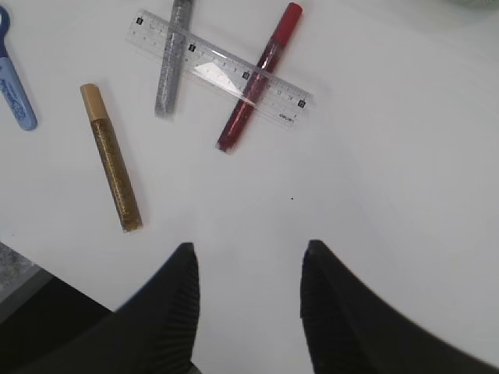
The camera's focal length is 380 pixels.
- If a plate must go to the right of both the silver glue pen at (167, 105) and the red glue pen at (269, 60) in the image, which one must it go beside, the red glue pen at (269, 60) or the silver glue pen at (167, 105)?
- the red glue pen
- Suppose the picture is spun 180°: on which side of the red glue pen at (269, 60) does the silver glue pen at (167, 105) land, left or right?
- right
